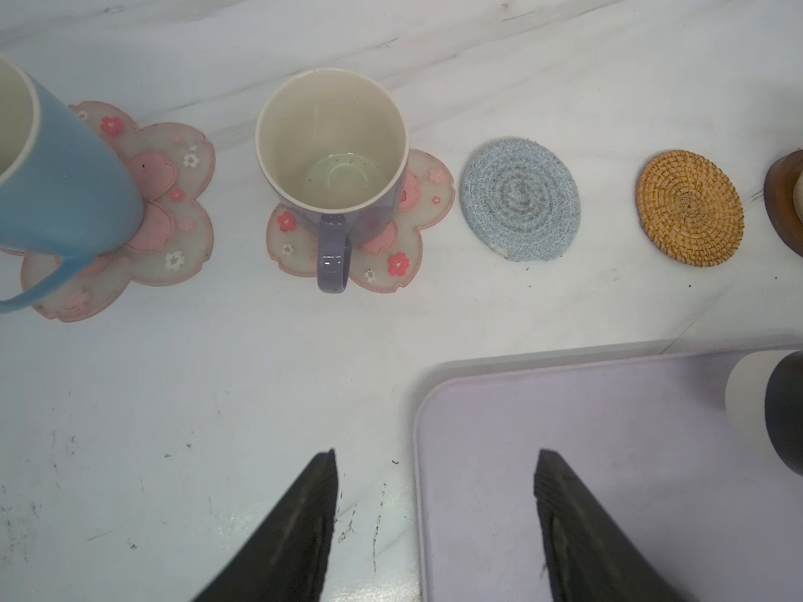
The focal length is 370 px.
Input: Say whether the pink flower coaster near (187, 174) is less than 15 centimetres from the pincer tips.
a) No
b) Yes
Output: a
